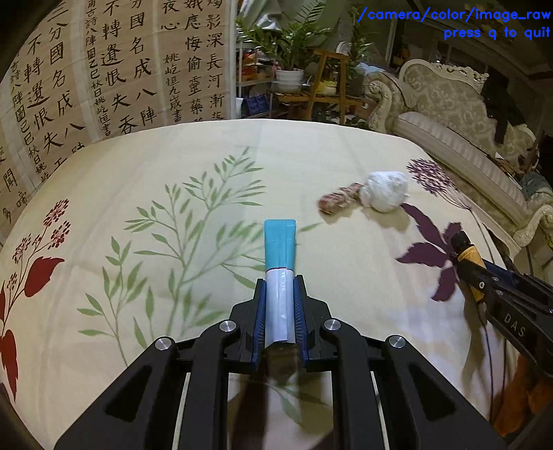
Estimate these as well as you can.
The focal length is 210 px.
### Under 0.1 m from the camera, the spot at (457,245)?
No.

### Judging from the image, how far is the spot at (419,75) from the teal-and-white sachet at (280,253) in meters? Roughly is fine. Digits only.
2.25

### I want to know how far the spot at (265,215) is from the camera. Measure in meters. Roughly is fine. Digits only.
0.18

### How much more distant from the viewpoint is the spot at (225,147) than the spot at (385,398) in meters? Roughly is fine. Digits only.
0.21

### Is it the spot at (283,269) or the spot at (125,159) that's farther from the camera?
spot at (125,159)

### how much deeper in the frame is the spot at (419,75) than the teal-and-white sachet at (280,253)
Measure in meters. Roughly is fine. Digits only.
1.10

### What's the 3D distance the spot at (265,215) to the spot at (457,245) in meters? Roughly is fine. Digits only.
0.19

